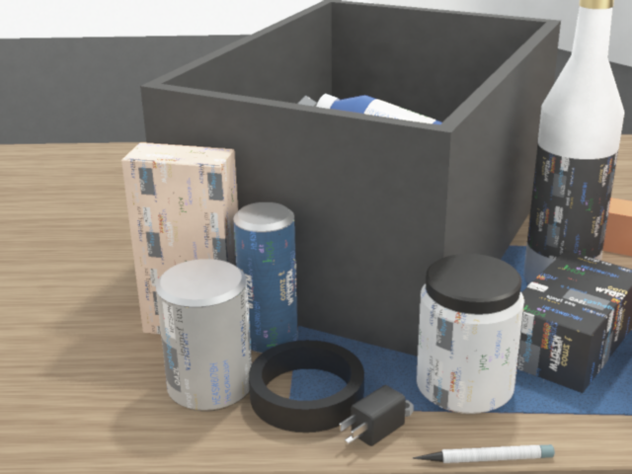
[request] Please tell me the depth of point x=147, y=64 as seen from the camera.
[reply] 471.4 cm
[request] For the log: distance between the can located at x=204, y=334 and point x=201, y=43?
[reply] 457.7 cm
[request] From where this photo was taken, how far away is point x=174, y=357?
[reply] 71.7 cm
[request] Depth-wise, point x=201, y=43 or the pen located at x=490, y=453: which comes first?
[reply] the pen located at x=490, y=453
